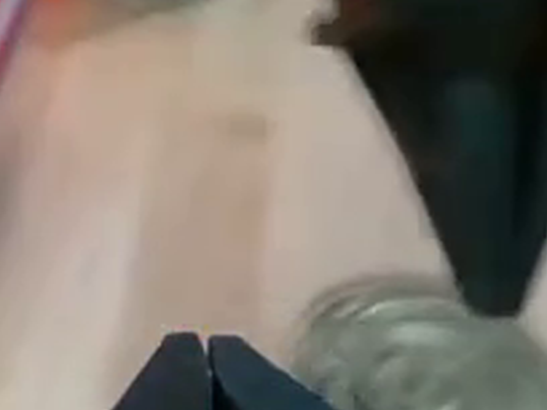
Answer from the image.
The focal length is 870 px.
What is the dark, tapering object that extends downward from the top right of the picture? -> A gripper finger
What is the true 3D distance from the can @ (454,397) to point (87,231) in centimetres? Round it. -> ~14 cm
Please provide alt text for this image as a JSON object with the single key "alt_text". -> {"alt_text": "Blurry close-up of dark gripper fingers above a pale surface, with a shiny greyish rounded object at the lower right."}
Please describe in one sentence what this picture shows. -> The picture is a blurred close-up view of dark gripper fingers over a pale, light-toned surface, with a shiny, grey-green rounded object partly in view.
